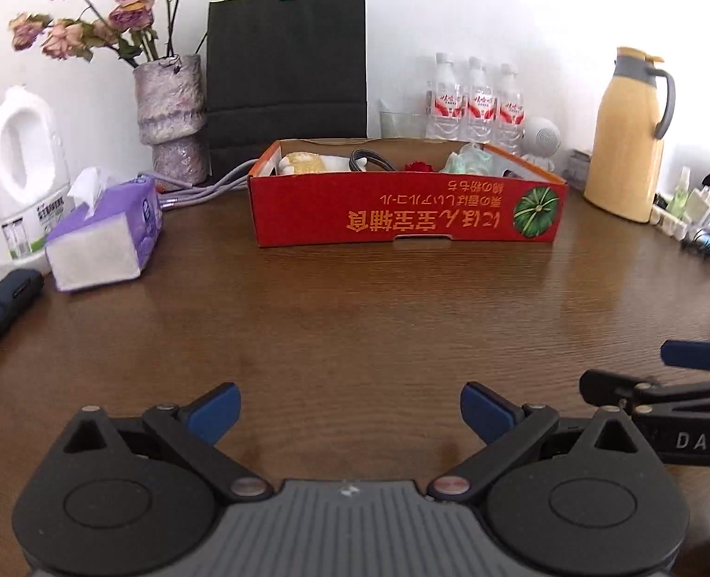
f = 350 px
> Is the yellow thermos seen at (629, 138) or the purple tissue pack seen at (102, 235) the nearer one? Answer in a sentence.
Of the yellow thermos seen at (629, 138) and the purple tissue pack seen at (102, 235), nearest the camera position is the purple tissue pack.
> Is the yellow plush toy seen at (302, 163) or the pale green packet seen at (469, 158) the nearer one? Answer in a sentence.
Of the yellow plush toy seen at (302, 163) and the pale green packet seen at (469, 158), nearest the camera position is the yellow plush toy.
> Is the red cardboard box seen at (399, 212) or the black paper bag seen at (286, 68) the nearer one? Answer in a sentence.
Of the red cardboard box seen at (399, 212) and the black paper bag seen at (286, 68), nearest the camera position is the red cardboard box.
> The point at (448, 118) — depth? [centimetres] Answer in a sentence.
From where the picture was taken, the point at (448, 118) is about 53.8 cm away.
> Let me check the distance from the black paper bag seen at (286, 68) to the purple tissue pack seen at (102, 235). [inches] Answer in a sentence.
The black paper bag seen at (286, 68) and the purple tissue pack seen at (102, 235) are 14.4 in apart.
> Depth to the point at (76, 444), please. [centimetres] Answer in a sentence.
Along the camera's viewing axis, the point at (76, 444) is 6.2 cm out.
